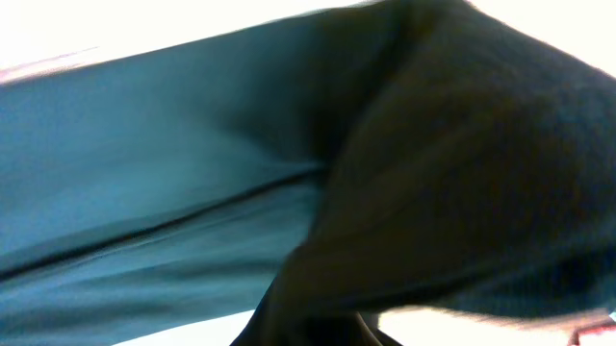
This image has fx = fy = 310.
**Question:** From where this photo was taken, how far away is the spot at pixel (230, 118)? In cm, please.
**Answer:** Approx. 18.0 cm

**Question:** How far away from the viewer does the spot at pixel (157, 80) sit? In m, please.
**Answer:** Approx. 0.166 m

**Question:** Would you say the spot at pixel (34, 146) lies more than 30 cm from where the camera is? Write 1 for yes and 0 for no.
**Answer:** 0

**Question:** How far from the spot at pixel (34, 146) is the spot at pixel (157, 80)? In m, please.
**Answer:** Approx. 0.083 m

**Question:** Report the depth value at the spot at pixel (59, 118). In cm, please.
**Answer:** Approx. 16.9 cm

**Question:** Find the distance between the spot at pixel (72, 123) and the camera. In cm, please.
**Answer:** Approx. 17.2 cm

